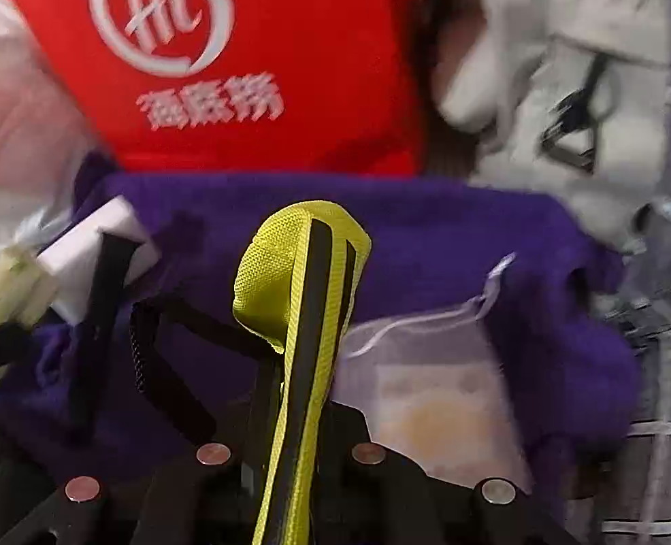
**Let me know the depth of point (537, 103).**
18.4 centimeters.

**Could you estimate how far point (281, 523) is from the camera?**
Depth: 6.5 centimeters.

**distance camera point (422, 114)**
Depth: 22.9 centimeters.

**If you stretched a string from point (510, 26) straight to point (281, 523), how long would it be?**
20.9 centimeters or so.

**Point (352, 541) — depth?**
It's roughly 6.9 centimeters from the lens.

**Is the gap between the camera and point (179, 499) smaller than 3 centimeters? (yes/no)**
no

